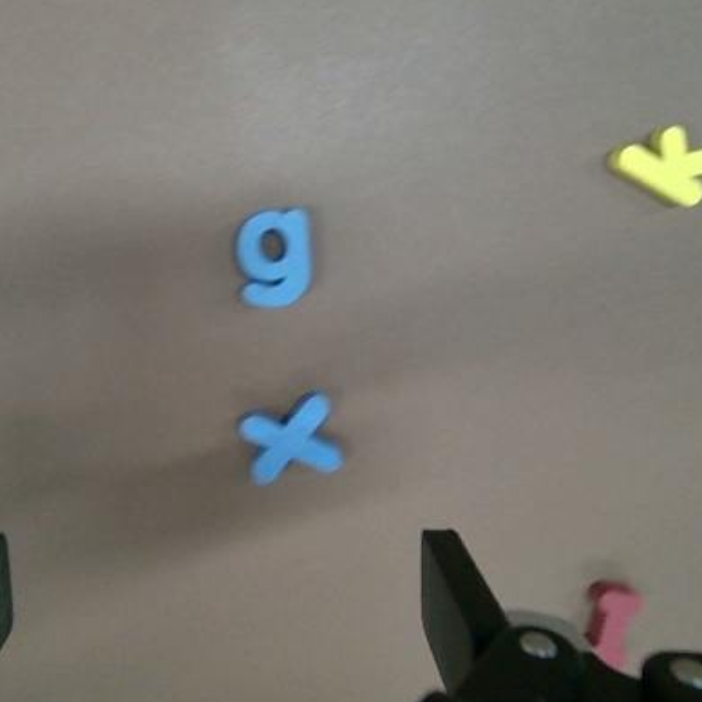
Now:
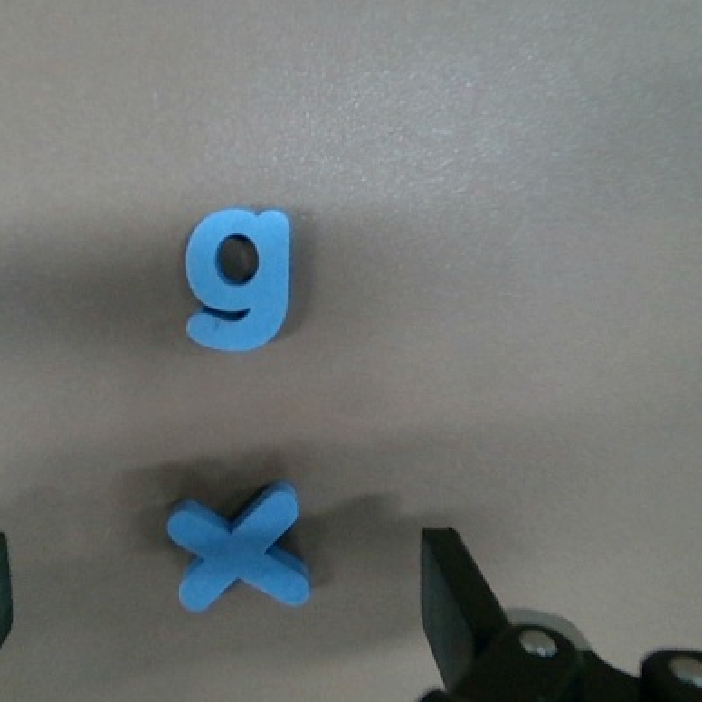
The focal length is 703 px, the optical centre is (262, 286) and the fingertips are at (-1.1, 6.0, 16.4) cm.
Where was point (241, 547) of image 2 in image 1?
[292, 436]
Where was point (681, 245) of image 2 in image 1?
[560, 206]
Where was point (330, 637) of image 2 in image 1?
[357, 490]
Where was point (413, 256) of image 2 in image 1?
[391, 229]
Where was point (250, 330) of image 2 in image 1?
[287, 290]
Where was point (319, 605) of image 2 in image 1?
[349, 468]
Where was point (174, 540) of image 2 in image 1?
[245, 438]
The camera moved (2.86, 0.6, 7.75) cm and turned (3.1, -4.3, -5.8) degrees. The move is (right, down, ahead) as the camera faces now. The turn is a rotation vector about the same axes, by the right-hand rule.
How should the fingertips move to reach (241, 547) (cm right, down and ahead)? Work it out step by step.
Match in image 1: (292, 436)
Lens distortion: small
Without the rotation = (292, 436) rotated by (-3.1, 4.3, 5.8) degrees = (328, 482)
Disparity in x = 328 - 241 = 87 px
Pixels from centre = 328 - 262 = 66 px
Depth = (focal length * move right - pixels from centre * move ahead) / disparity = (703 * 2.86 - 66 * 7.75) / 87 = (2010.58 - 511.5) / 87 = 1499.08 / 87 = 17.2 cm
Right of the camera = (x - centre x) * depth / focal length = (241 - 262) * 17.2 / 703 = -0.5 cm
Down from the camera = (y - centre y) * depth / focal length = (547 - 286) * 17.2 / 703 = 6.4 cm
Offset = (right, down, depth) - fingertips = (-0.5, 6.4, 17.2) - (-1.1, 6.0, 16.4) = (0.6, 0.4, 0.8) cm
Between the fingers? maybe
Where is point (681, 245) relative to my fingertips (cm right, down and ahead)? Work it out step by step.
Match in image 1: (560, 206)
Lens distortion: small
Without the rotation = (560, 206) rotated by (-3.1, 4.3, 5.8) degrees = (628, 276)
Disparity in x = 628 - 681 = -53 px
Pixels from centre = 628 - 262 = 366 px
Depth = (focal length * move right - pixels from centre * move ahead) / disparity = (703 * 2.86 - 366 * 7.75) / (-53) = (2010.58 - 2836.5) / (-53) = -825.92 / (-53) = 15.6 cm
Right of the camera = (x - centre x) * depth / focal length = (681 - 262) * 15.6 / 703 = 9.3 cm
Down from the camera = (y - centre y) * depth / focal length = (245 - 286) * 15.6 / 703 = -0.9 cm
Offset = (right, down, depth) - fingertips = (9.3, -0.9, 15.6) - (-1.1, 6.0, 16.4) = (10.4, -6.9, -0.8) cm
Between the fingers? no
